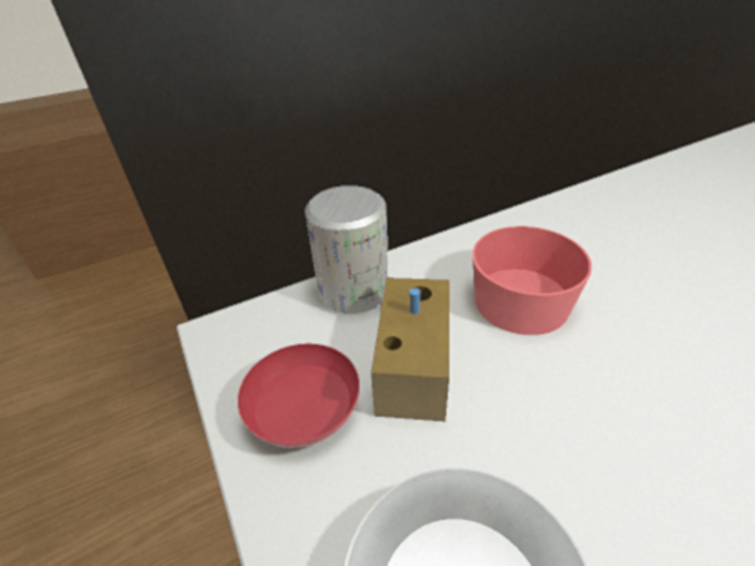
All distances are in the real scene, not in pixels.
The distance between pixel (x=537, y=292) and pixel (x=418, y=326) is 16.6 cm.
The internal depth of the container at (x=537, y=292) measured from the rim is 5.0 cm.
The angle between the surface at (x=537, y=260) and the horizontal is 83°.
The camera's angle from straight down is 50°.
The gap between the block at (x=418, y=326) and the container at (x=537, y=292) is 3.0 cm.
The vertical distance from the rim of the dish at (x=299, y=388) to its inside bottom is 1.9 cm.
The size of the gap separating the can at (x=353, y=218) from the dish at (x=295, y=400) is 6.1 cm.
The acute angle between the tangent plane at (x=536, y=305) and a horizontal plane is 83°.
